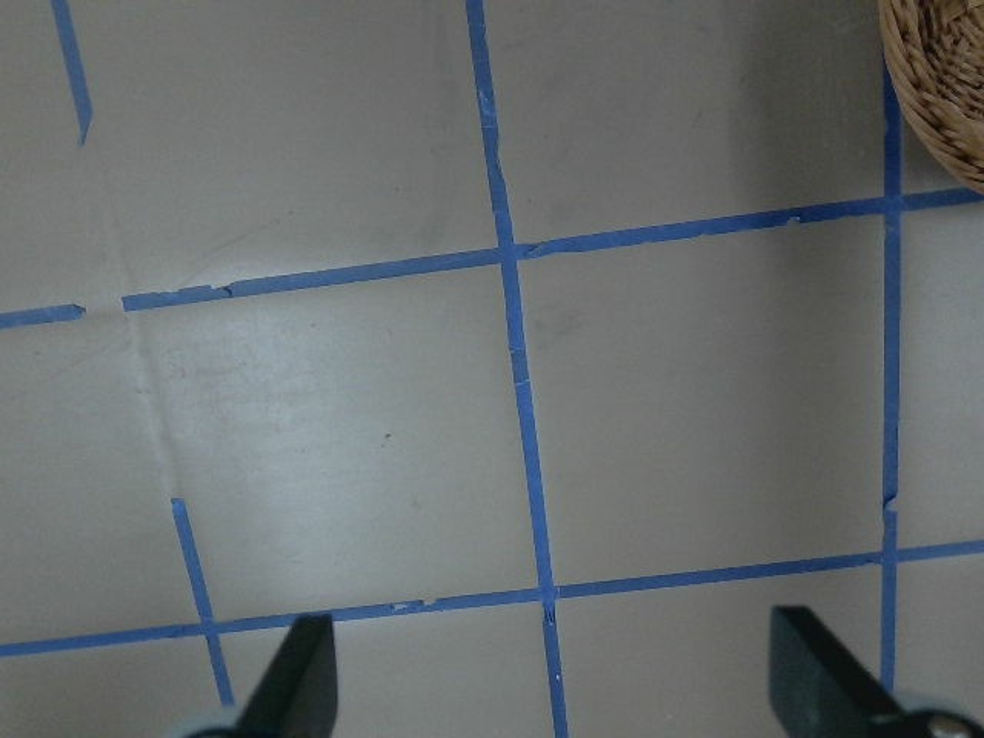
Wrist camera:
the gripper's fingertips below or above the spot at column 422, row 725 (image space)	above
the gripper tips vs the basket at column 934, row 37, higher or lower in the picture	lower
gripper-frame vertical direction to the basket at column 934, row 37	up
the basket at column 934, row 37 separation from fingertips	41.0 centimetres
